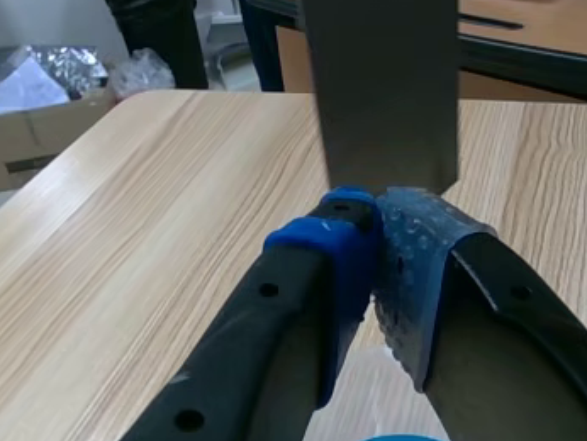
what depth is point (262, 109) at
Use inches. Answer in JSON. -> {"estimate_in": 25.1}
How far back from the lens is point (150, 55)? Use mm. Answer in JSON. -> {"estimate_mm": 2234}
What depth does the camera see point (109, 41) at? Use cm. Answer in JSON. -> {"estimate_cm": 242.1}
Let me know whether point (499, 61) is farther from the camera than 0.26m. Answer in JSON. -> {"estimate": true}
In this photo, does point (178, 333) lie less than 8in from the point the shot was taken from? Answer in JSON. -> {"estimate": false}
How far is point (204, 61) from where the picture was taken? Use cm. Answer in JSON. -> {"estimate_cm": 246.7}
